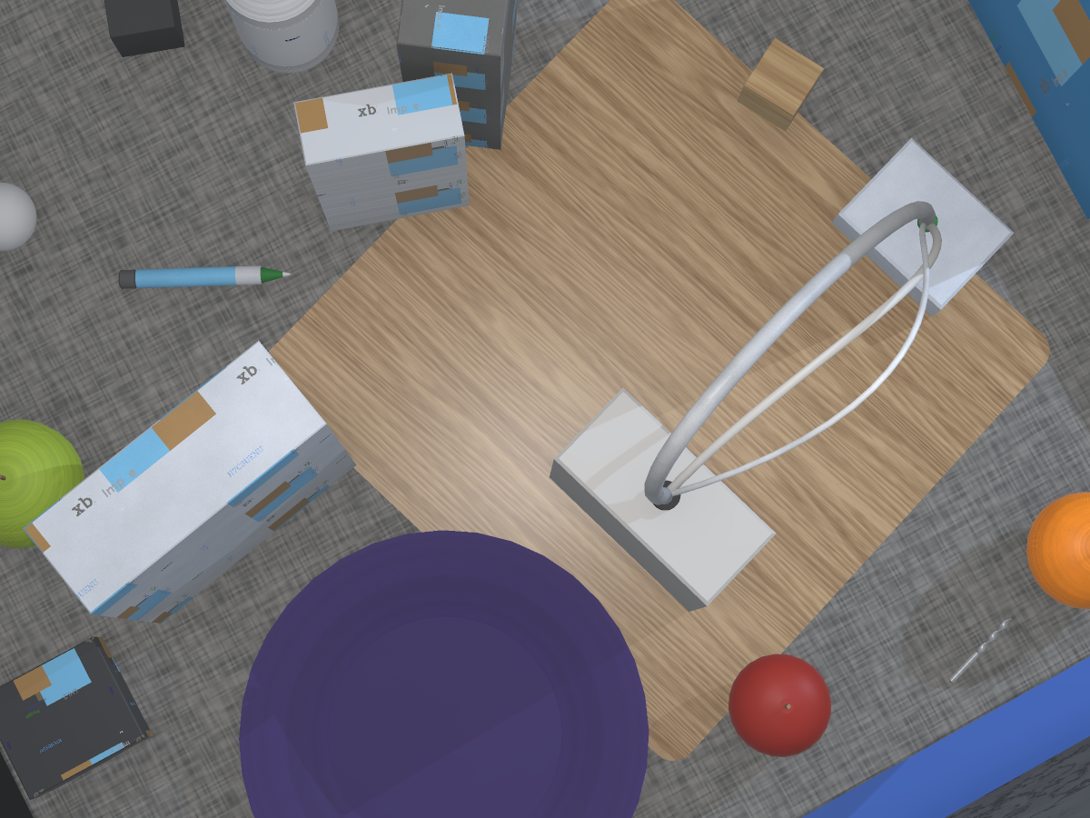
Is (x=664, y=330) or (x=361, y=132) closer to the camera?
(x=361, y=132)

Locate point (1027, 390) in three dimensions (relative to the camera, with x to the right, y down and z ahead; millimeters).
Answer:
(316, -12, 1294)

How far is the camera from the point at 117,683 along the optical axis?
1.228 meters

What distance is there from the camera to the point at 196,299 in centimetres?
129.0

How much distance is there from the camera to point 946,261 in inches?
50.12

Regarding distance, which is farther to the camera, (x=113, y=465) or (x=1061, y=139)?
(x=1061, y=139)

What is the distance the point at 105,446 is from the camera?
1276 mm

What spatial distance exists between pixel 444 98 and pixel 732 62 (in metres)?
0.266

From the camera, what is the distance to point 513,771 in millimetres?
1250

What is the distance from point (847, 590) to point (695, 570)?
0.162 meters

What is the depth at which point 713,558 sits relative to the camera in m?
1.156

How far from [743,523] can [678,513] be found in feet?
0.126

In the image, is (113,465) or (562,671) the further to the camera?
(562,671)

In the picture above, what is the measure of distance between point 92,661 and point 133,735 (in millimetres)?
53

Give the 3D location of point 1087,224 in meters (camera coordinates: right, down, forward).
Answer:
(0.360, -0.122, 1.309)

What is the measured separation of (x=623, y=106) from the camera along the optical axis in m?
1.312

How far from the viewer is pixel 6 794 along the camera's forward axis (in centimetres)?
153.5
